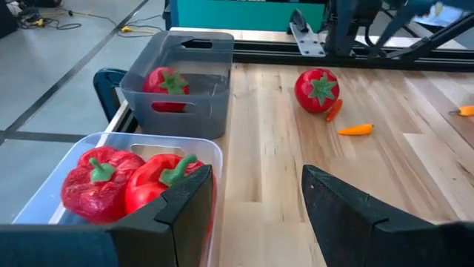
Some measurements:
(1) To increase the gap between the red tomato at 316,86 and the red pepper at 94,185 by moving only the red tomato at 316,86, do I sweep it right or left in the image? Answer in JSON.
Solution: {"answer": "right"}
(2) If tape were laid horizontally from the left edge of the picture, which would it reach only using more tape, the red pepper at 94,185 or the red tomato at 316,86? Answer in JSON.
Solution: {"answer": "the red tomato"}
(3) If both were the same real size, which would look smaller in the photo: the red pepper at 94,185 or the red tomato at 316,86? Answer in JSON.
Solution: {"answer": "the red tomato"}
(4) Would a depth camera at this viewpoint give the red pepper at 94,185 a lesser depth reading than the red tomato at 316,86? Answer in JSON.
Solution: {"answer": "yes"}
